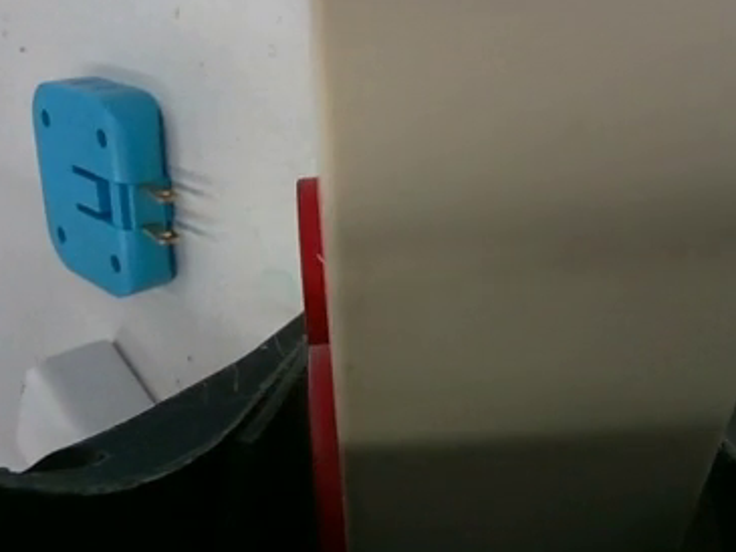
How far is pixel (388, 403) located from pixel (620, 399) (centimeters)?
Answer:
~1.8cm
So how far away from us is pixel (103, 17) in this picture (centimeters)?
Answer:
~25.4cm
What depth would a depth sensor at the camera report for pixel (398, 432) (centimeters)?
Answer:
~6.4cm
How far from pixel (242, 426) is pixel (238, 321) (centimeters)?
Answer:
~15.8cm
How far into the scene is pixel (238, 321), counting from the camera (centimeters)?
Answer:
~24.5cm
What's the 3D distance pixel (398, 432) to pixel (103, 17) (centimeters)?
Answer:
~22.7cm
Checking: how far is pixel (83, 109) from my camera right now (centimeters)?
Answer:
~24.6cm
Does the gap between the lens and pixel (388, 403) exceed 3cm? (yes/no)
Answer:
Yes
